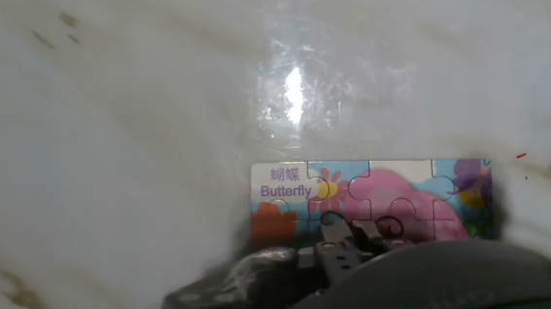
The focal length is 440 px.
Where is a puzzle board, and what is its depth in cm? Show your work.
Location: (428, 196)
Endpoints: (252, 205), (492, 196)
Size in pixels = √((492 − 252)² + (205 − 196)²) = 240 px
Physical size ≈ 12.0 cm
Distance from the camera = focal length × physical size / size in pixels = 440 × 12.0 / 240 = 22.0 cm
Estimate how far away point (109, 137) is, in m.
0.229
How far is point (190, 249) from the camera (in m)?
0.225
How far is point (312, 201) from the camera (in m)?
0.224
